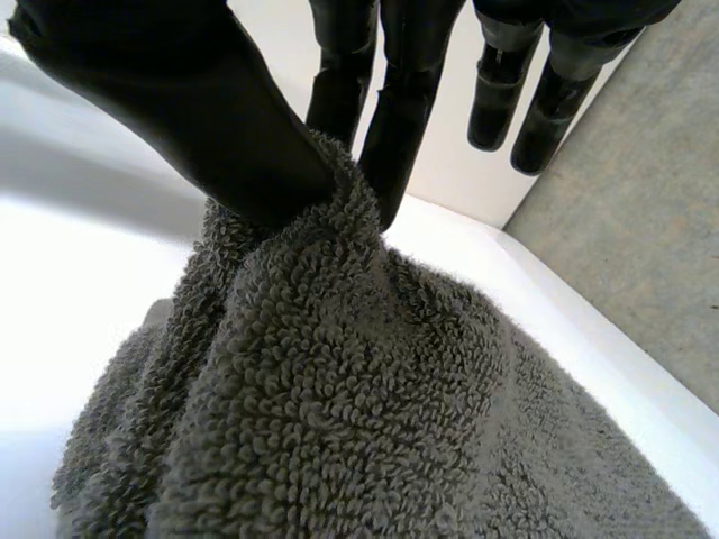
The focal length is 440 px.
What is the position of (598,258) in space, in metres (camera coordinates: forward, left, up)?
(0.698, -0.385, 0.011)

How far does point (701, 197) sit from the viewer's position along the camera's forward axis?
597 mm

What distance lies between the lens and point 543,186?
819 mm

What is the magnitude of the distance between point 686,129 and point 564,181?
0.624 ft

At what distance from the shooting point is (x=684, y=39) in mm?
664

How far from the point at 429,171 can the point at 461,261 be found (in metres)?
0.23

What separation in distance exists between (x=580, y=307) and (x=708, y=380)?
17.0cm

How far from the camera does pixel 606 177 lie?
0.72 metres

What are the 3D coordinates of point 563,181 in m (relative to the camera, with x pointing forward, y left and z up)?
(0.784, -0.370, 0.150)

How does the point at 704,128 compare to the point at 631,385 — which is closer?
the point at 631,385

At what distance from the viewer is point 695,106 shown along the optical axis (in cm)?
62.8

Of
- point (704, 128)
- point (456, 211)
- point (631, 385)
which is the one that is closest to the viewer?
point (631, 385)

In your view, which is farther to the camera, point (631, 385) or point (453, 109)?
point (453, 109)

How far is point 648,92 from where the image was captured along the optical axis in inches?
27.14

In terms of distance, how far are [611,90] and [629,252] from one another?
0.954 feet

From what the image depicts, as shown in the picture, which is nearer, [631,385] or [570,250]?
[631,385]

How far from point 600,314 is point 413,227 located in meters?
0.33

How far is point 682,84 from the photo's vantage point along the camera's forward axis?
0.65 metres

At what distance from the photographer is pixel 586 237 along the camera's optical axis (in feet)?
2.37

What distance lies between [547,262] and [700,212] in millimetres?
232

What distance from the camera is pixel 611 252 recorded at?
683mm

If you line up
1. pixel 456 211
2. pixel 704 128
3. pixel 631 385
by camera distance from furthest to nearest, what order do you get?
1. pixel 456 211
2. pixel 704 128
3. pixel 631 385

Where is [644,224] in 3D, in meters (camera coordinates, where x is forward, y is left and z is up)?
(0.651, -0.428, 0.062)
